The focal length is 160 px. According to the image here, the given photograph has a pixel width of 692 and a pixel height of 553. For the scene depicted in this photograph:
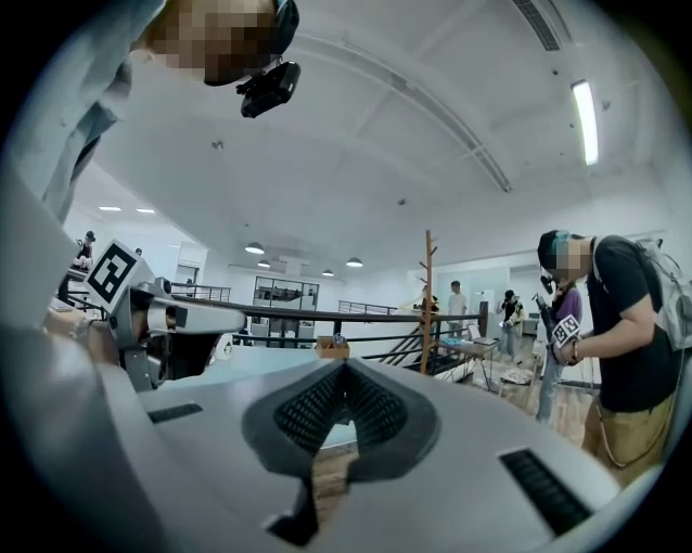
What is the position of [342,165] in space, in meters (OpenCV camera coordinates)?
(-0.077, -2.094, 2.717)

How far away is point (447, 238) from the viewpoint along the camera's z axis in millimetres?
3357

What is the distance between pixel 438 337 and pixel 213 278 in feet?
21.239

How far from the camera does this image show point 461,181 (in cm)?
256.7

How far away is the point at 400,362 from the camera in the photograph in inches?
124.17

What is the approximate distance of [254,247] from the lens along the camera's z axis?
12.884 ft

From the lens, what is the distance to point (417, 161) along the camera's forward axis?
7.807 ft

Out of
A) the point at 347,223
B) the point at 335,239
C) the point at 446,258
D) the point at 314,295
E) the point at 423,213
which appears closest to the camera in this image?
the point at 446,258

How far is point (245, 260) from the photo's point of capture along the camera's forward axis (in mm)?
5689

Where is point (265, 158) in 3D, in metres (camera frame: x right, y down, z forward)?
(-1.526, -2.208, 2.492)

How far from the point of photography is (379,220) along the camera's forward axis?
4483 mm

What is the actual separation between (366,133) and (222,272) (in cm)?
610.5

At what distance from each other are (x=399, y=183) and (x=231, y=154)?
3364 mm

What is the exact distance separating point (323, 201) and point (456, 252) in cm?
332.0

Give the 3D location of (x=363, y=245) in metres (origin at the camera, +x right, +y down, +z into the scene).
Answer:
(0.680, -1.178, 6.101)

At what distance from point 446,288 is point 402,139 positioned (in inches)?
172.10

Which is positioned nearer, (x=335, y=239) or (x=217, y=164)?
(x=217, y=164)

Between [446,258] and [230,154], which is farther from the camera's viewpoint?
[446,258]

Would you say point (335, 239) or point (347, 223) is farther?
point (335, 239)

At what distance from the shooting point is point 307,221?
15.477 ft

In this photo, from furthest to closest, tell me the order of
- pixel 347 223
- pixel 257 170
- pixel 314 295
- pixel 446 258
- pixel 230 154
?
pixel 314 295
pixel 347 223
pixel 446 258
pixel 257 170
pixel 230 154

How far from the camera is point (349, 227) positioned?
16.139ft

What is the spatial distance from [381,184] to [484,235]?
2.354m
